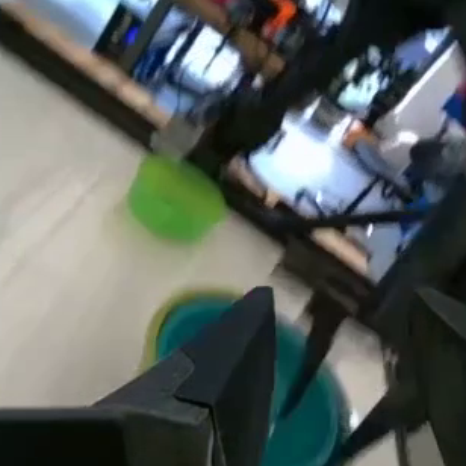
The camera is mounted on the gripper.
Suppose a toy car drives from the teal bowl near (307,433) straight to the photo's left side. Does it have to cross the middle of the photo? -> yes
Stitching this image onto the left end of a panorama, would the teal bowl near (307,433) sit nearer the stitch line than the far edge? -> yes
